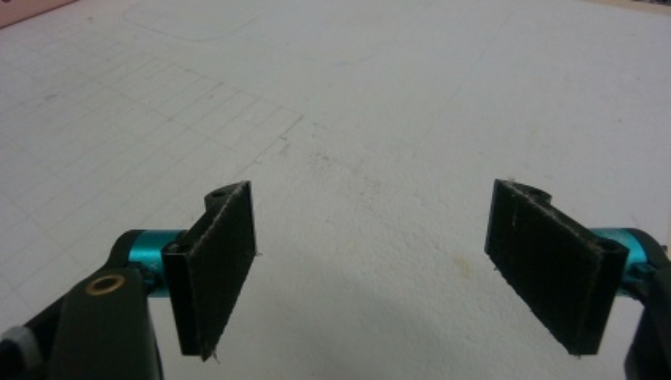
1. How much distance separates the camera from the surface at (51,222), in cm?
Depth: 18.2 cm.
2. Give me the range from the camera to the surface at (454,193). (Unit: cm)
The camera is 17.7 cm from the surface at (454,193).
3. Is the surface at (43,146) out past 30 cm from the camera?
No.
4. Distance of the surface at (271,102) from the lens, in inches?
The camera is 9.4 in from the surface at (271,102).
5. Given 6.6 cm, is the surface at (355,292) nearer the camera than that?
No.
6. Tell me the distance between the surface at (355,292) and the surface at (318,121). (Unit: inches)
Estimated: 4.6 in.
